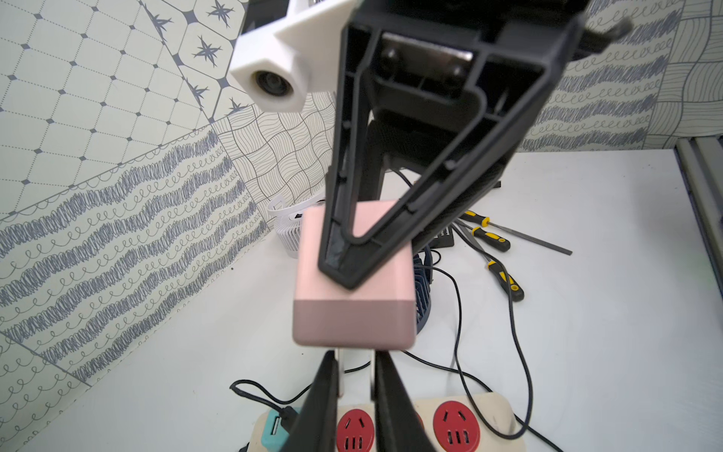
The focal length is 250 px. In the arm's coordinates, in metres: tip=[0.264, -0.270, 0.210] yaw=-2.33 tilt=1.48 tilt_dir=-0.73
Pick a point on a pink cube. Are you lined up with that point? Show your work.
Pink cube: at (352, 321)
Going straight down, the gripper lands at: (357, 363)
Gap right in the picture ≈ 0.008 m
Gap up in the picture ≈ -0.004 m
Picture right, in the arm's axes = (cos(yaw), sin(yaw)) = (cos(-2.33), sin(-2.33)) = (-0.688, -0.725)
Picture up, in the arm's axes = (-sin(yaw), cos(yaw)) = (0.725, -0.688)
Move = gap right × picture right + gap up × picture up = 0.008 × (-0.688, -0.725) + (-0.004) × (0.725, -0.688) = (-0.008, -0.003) m
Target = tip + move = (0.264, -0.270) + (-0.008, -0.003) = (0.256, -0.273) m
Length of the move = √((-0.008)² + (-0.003)²) = 0.009 m
Lined up (within 0.02 m)? 0.009 < 0.02, so yes
